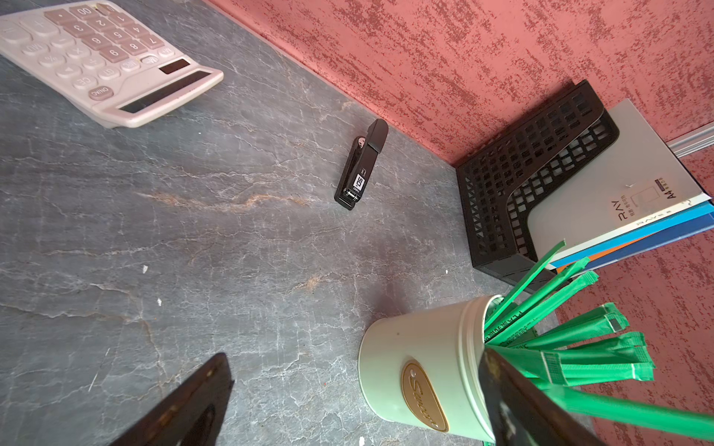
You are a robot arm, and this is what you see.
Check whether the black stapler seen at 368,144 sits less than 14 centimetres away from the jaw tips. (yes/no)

no

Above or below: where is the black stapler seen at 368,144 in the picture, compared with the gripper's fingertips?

above

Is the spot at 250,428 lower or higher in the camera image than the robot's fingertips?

lower

